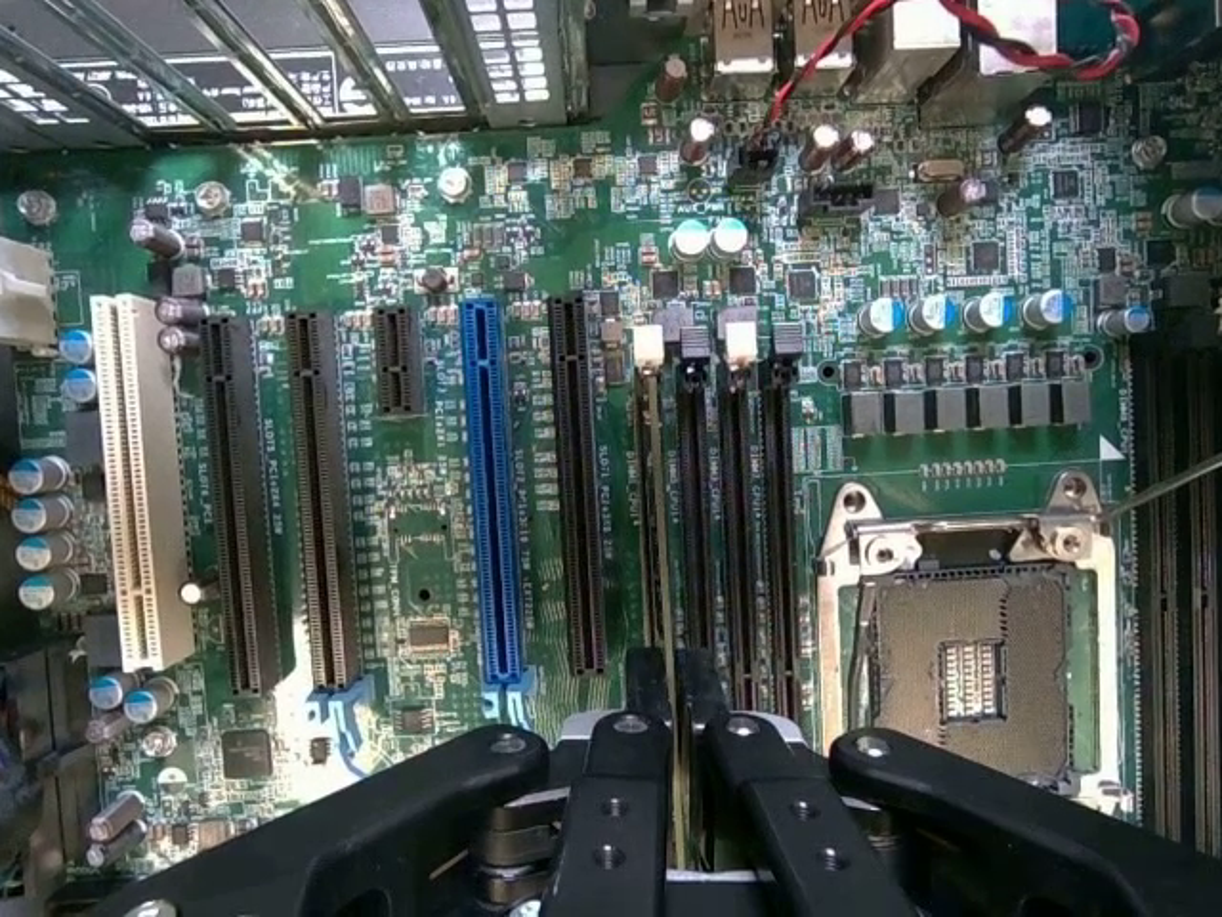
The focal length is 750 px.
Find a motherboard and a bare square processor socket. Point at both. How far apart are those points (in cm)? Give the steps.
Motherboard: pixel (440, 480), depth ≈ 18.6 cm
Bare square processor socket: pixel (972, 660), depth ≈ 18.8 cm
Offset in the image plane ≈ 14.1 cm
Depth offset = 18.8 - 18.6 = 0.2 cm
Total distance = √(offset in the image plane² + depth offset²) = √(14.1² + 0.2²) = 14.1 cm
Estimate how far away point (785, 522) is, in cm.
18.4
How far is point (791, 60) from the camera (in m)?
0.171
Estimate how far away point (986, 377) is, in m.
0.186
